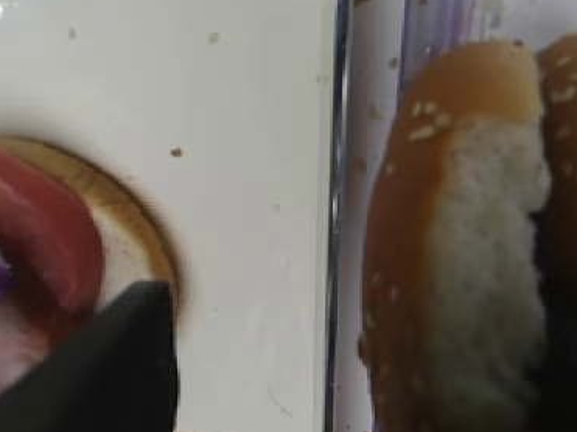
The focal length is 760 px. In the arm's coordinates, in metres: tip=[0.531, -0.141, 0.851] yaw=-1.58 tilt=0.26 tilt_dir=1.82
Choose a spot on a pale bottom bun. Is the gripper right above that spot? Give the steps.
Pale bottom bun: pixel (454, 334)
Going straight down, the gripper lands at: (423, 137)
Gap right in the picture ≈ 0.018 m
Gap up in the picture ≈ 0.017 m (measured parallel to the ground, though from here the point appears below the landing spot)
Picture right, in the arm's axes = (cos(yaw), sin(yaw)) = (cos(-1.58), sin(-1.58)) = (-0.009, -1.000)
Picture up, in the arm's axes = (-sin(yaw), cos(yaw)) = (1.000, -0.009)
Move = gap right · picture right + gap up · picture up = 0.018 · (-0.009, -1.000) + 0.017 · (1.000, -0.009) = (0.017, -0.018) m
Goal = tip + move = (0.531, -0.141) + (0.017, -0.018) = (0.548, -0.159) m
Length of the move = √(0.017² + (-0.018)²) = 0.025 m
Lined up (within 0.02 m)? 0.025 ≥ 0.02, so no
